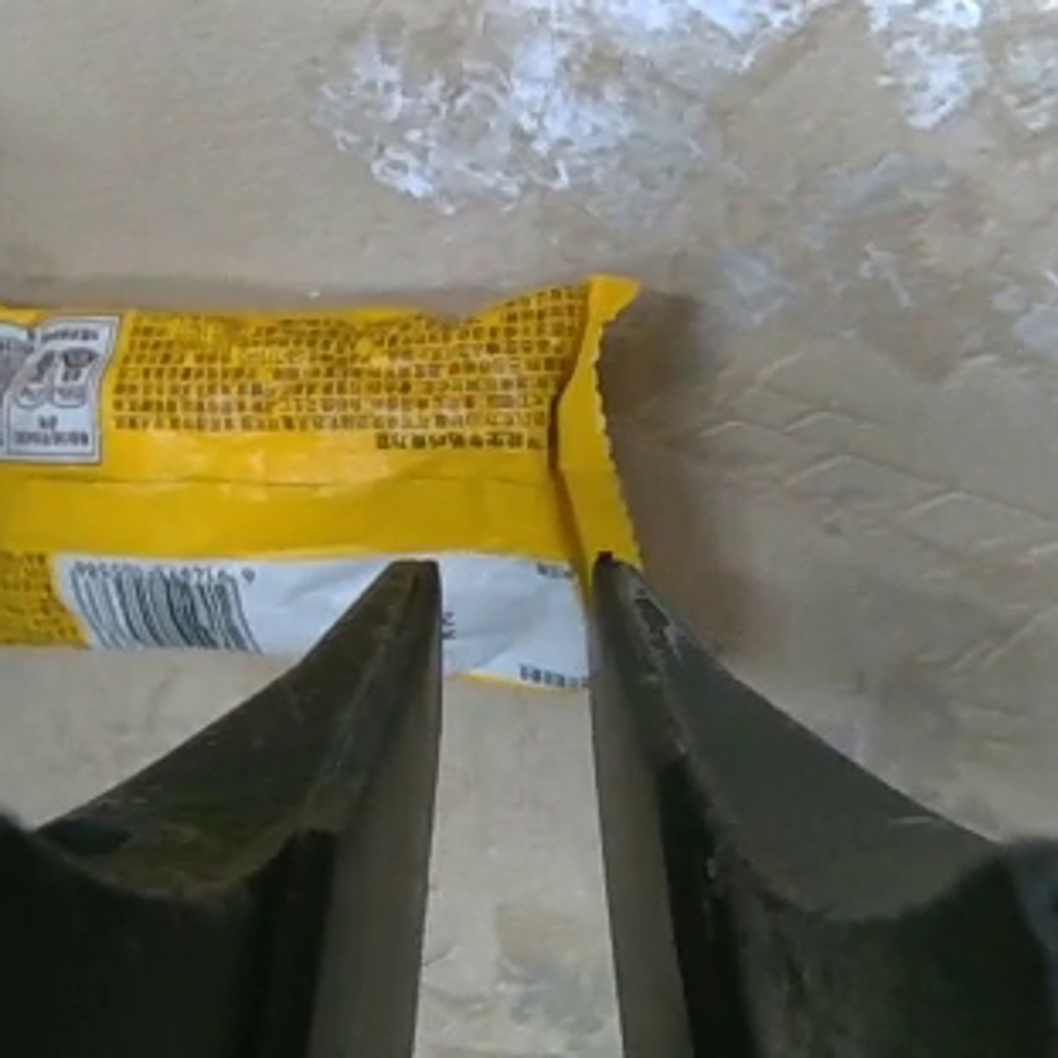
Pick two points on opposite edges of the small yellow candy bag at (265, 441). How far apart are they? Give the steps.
True size ≈ 5.0 cm
Edge pixels: (265, 314), (265, 651)
Apparent size = 651 − 314 = 337 px
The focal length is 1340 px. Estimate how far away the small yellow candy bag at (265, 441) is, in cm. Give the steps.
Depth = focal length × true size ÷ apparent size = 1340 × 5.0 ÷ 337 = 19.9 cm
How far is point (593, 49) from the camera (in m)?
0.19
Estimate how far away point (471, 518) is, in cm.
18.6
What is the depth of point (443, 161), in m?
0.20
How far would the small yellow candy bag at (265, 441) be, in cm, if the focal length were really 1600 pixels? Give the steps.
Depth = focal length × true size ÷ apparent size = 1600 × 5.0 ÷ 337 = 23.7 cm
